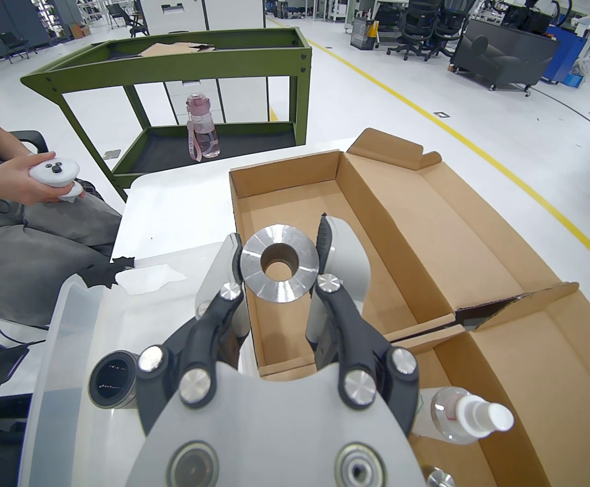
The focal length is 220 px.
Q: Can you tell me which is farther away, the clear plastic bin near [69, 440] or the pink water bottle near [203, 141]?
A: the pink water bottle
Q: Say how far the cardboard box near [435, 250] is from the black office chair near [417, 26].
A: ~4.082 metres
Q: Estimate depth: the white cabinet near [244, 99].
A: ~1.723 metres
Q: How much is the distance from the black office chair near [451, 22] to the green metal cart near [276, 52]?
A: ~4.022 metres
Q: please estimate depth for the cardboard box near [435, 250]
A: ~0.286 metres
